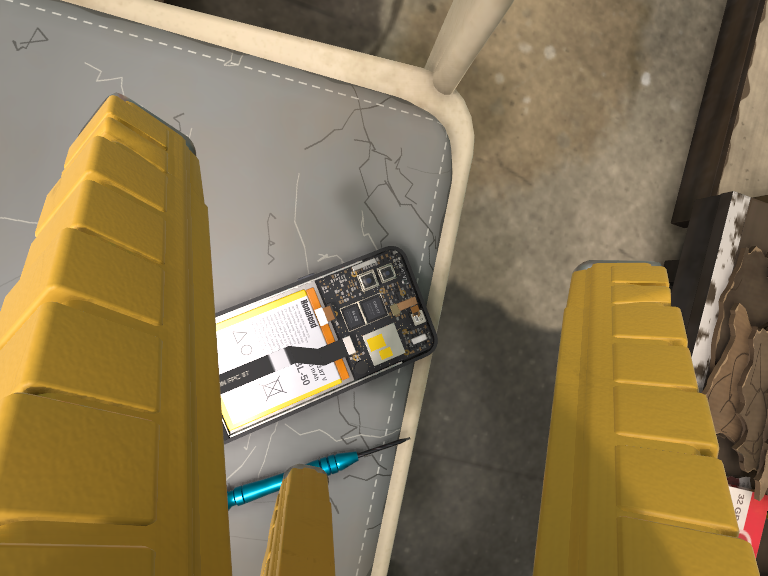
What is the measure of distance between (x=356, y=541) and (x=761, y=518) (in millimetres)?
598

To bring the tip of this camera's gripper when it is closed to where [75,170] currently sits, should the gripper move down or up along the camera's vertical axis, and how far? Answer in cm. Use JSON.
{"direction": "up", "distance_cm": 2.9}

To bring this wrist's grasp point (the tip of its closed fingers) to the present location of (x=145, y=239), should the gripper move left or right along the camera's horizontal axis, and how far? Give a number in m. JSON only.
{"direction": "left", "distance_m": 0.029}

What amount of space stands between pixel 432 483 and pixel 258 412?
0.550 m

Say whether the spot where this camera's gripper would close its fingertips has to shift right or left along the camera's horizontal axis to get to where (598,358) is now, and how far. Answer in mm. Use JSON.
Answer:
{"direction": "right", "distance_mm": 49}

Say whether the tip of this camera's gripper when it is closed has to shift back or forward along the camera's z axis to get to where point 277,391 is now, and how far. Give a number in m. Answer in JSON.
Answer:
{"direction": "forward", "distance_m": 0.153}

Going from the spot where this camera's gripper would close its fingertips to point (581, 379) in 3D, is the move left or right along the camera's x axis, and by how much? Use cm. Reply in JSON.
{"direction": "right", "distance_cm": 4.4}

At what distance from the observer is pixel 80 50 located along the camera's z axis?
27.4 cm

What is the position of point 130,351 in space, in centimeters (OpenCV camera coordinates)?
(-3.0, 0.8, 5.6)

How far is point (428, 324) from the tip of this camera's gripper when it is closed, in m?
0.176

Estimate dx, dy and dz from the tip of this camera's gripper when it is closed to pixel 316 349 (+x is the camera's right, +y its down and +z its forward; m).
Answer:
(-0.035, 0.028, 0.156)

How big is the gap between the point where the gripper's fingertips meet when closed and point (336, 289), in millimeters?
164

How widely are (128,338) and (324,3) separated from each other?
795 mm

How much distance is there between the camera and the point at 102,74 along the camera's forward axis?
0.905ft

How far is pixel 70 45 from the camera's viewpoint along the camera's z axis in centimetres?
27.3

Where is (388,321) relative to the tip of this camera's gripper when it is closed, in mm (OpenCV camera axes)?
(10, 11, 168)

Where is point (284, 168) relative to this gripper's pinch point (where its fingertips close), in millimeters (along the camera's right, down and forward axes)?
(-56, -86, 159)

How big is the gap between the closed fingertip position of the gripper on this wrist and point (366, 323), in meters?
0.164

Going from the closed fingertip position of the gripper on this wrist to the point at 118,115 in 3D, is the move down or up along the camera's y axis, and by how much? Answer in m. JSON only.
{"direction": "up", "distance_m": 0.043}

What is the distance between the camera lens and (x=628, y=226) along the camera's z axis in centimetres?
81.1
